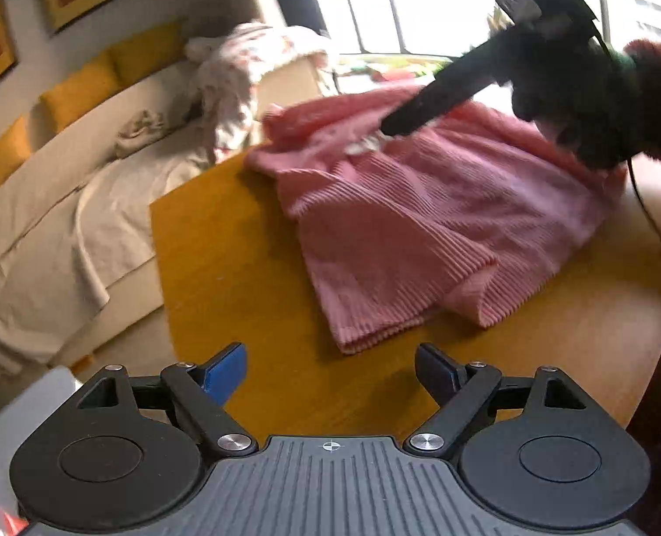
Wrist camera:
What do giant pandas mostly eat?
Giant pandas eat mostly bamboo.
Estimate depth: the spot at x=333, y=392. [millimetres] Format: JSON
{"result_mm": 171}
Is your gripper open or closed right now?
Open
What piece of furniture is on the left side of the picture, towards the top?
A sofa draped with beige cloth
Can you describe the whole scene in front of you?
I'm looking at a wooden table with a crumpled pink ribbed cloth item on it, and another dark gripper-like device is reaching in from the upper right. Behind the table on the left is a sofa covered in beige fabric with mustard-yellow cushions, and bright light comes through a window at the top. My own dark gripper fingers are along the bottom of the view.
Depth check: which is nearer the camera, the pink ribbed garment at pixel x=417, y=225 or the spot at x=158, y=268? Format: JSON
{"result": "pink ribbed garment at pixel x=417, y=225"}
